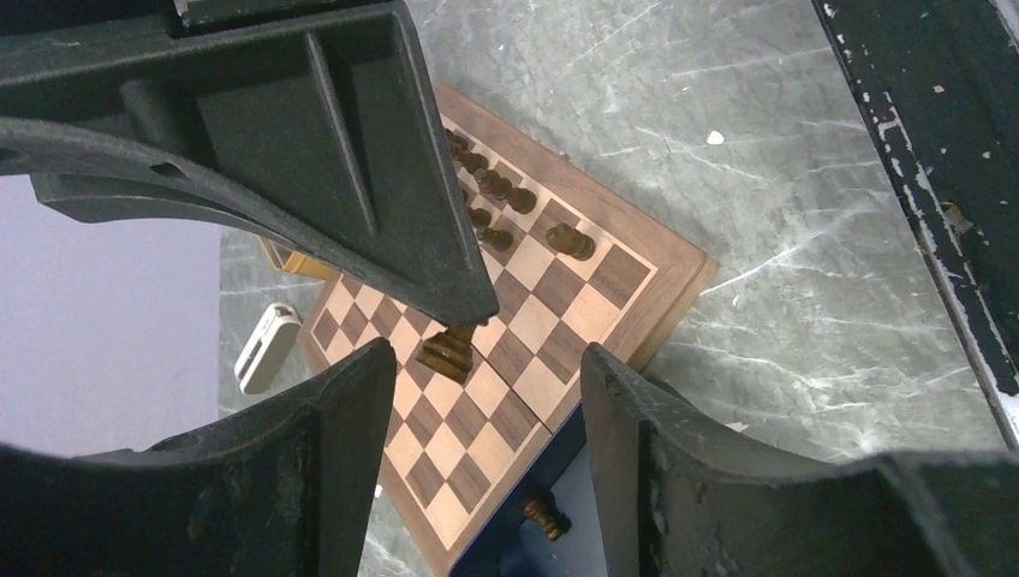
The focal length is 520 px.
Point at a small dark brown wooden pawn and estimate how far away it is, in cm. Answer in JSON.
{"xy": [444, 354], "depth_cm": 13.8}
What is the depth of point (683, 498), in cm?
6.3
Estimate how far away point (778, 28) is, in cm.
31.0
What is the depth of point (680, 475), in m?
0.06
